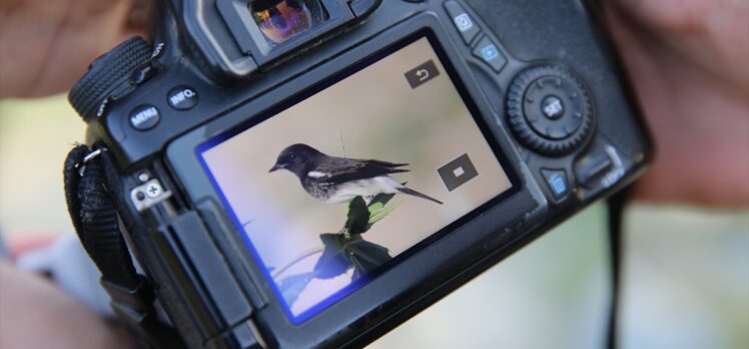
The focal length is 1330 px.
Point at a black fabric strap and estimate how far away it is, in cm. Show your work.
Location: (97, 219)
Opposite edges: (71, 150), (123, 286)
Size in the image = sqrt((123 - 71)^2 + (286 - 150)^2) = 146 px
Physical size ≈ 3.4 cm
Distance from the camera = focal length * physical size / size in the image = 1330 * 3.4 / 146 = 31.0 cm
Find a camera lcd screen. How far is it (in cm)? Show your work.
Location: (355, 173)
Opposite edges: (244, 240), (473, 104)
Size in the image = sqrt((473 - 244)^2 + (240 - 104)^2) = 266 px
Physical size ≈ 6.4 cm
Distance from the camera = focal length * physical size / size in the image = 1330 * 6.4 / 266 = 32.0 cm
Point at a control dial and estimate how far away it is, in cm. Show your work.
Location: (550, 110)
Opposite edges: (526, 70), (574, 149)
Size in the image = sqrt((574 - 526)^2 + (149 - 70)^2) = 92 px
Physical size ≈ 2.4 cm
Distance from the camera = focal length * physical size / size in the image = 1330 * 2.4 / 92 = 34.7 cm
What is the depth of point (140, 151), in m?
0.306
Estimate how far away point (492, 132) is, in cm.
32.9
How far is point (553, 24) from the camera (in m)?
0.347
